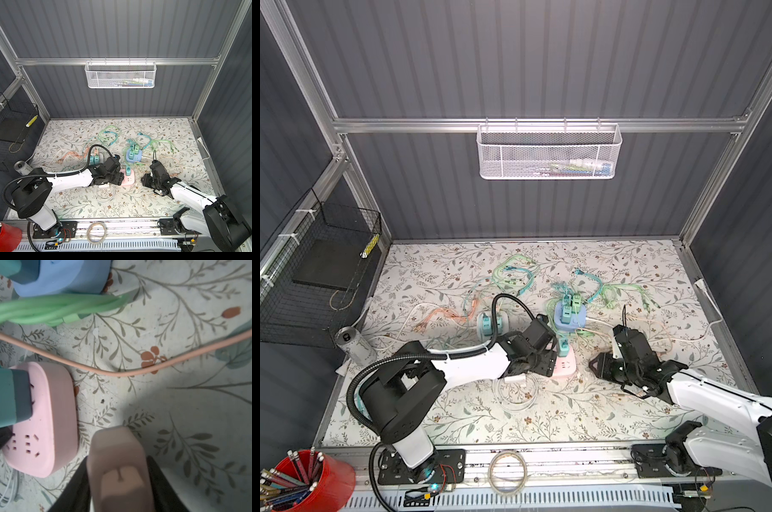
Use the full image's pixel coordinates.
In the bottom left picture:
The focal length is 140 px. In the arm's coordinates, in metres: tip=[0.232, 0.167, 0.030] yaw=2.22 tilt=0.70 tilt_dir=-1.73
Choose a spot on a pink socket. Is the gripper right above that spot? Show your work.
Pink socket: at (53, 417)
Spot straight below the gripper: (117, 463)
Offset right in the image: about -0.056 m
Offset up in the image: about 0.024 m
Image right, in the arm's axes = (cos(yaw), sin(yaw)) = (cos(2.22), sin(2.22)) = (-0.605, 0.797)
Image up, in the arm's axes = (-sin(yaw), cos(yaw)) = (-0.797, -0.605)
Move = offset right * image right + offset up * image up = -0.056 * (-0.605, 0.797) + 0.024 * (-0.797, -0.605) = (0.015, -0.059) m
New position = tip + move = (0.232, 0.167) + (0.015, -0.059) = (0.247, 0.108) m
Distance to move = sqrt(0.015^2 + (-0.059)^2) = 0.061 m
Lined up (within 0.02 m)? 0.061 >= 0.02, so no
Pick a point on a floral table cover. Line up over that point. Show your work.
Floral table cover: at (230, 434)
Spot straight below the gripper: (117, 463)
Offset right in the image: about 0.063 m
Offset up in the image: about 0.021 m
Image right, in the arm's axes = (cos(yaw), sin(yaw)) = (cos(2.22), sin(2.22)) = (-0.605, 0.797)
Image up, in the arm's axes = (-sin(yaw), cos(yaw)) = (-0.797, -0.605)
Move = offset right * image right + offset up * image up = 0.063 * (-0.605, 0.797) + 0.021 * (-0.797, -0.605) = (-0.055, 0.038) m
New position = tip + move = (0.232, 0.167) + (-0.055, 0.038) = (0.177, 0.205) m
Distance to move = sqrt((-0.055)^2 + 0.038^2) = 0.067 m
Lined up before moving (within 0.02 m)? 0.067 >= 0.02, so no
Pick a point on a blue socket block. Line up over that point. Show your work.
Blue socket block: at (66, 279)
Spot straight below the gripper: (117, 463)
Offset right in the image: about -0.034 m
Offset up in the image: about 0.120 m
Image right, in the arm's axes = (cos(yaw), sin(yaw)) = (cos(2.22), sin(2.22)) = (-0.605, 0.797)
Image up, in the arm's axes = (-sin(yaw), cos(yaw)) = (-0.797, -0.605)
Move = offset right * image right + offset up * image up = -0.034 * (-0.605, 0.797) + 0.120 * (-0.797, -0.605) = (-0.075, -0.100) m
New position = tip + move = (0.232, 0.167) + (-0.075, -0.100) = (0.157, 0.067) m
Distance to move = sqrt((-0.075)^2 + (-0.100)^2) = 0.125 m
Lined up before moving (within 0.02 m)? 0.125 >= 0.02, so no
